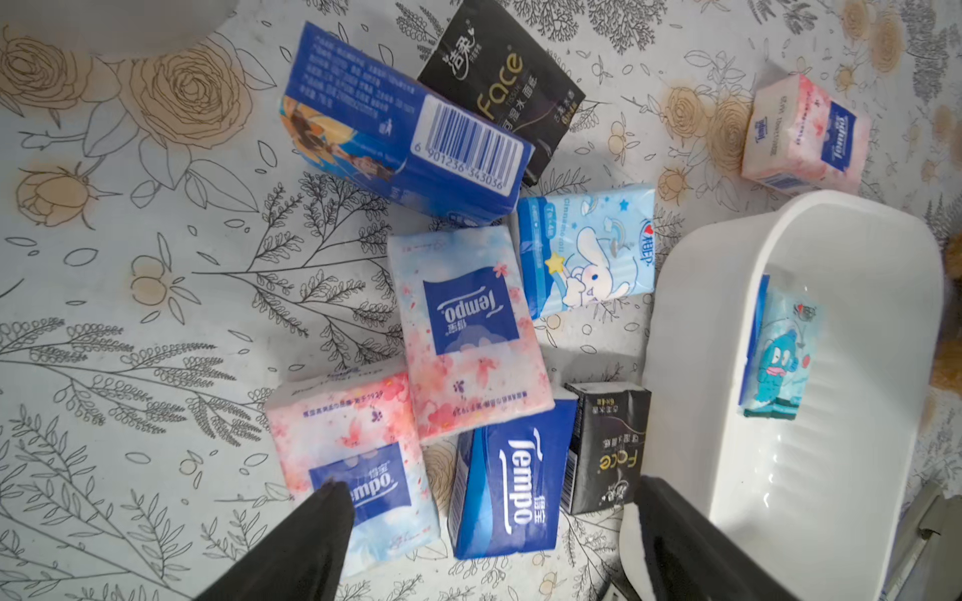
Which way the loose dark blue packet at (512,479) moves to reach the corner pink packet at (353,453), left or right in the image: left.
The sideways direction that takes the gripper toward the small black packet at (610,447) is right.
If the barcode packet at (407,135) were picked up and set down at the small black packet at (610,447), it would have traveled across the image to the right.
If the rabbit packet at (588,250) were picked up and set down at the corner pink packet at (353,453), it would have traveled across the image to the left.
